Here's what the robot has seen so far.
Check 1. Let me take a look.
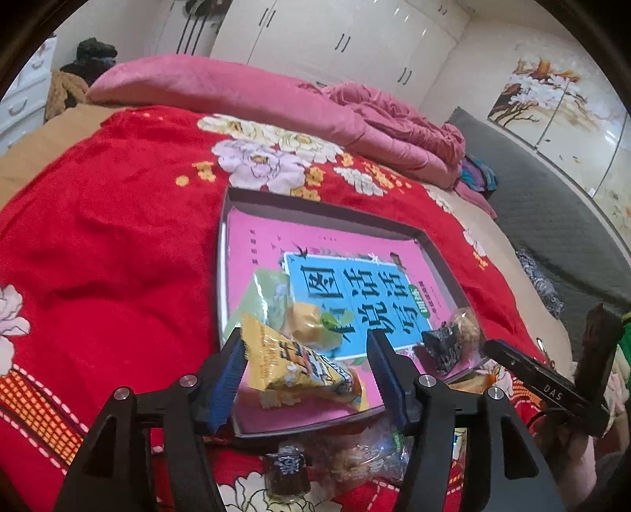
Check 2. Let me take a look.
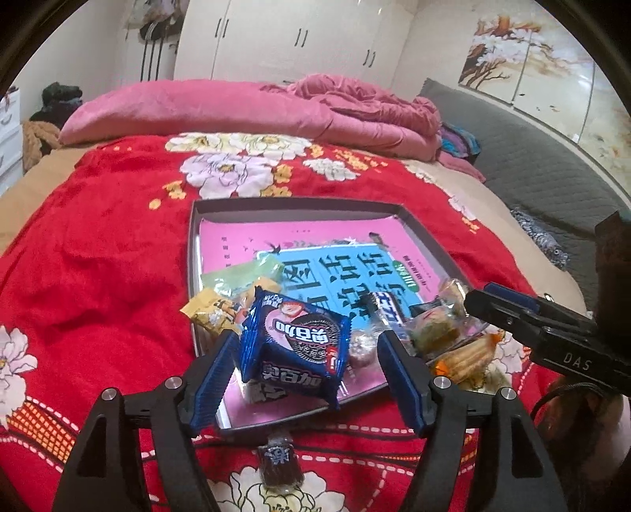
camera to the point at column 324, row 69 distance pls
192.6 centimeters

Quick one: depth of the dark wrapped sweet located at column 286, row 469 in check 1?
10.6 centimeters

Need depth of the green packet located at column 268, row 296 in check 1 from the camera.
19.9 centimeters

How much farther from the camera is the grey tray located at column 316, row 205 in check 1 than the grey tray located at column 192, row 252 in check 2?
8.4 centimeters

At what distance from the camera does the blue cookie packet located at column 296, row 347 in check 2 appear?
13.1 centimeters

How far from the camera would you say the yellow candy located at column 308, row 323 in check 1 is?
16.6 centimeters

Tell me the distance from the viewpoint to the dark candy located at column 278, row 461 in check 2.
11.0 centimeters

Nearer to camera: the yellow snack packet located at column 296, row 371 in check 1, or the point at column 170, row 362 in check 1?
the yellow snack packet located at column 296, row 371 in check 1

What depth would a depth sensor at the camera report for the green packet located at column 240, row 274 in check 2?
21.7 centimeters

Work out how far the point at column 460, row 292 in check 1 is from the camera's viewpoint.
29.6 centimeters

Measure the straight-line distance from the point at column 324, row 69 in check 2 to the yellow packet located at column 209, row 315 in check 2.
280.5 centimeters

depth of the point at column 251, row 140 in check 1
36.0 centimeters

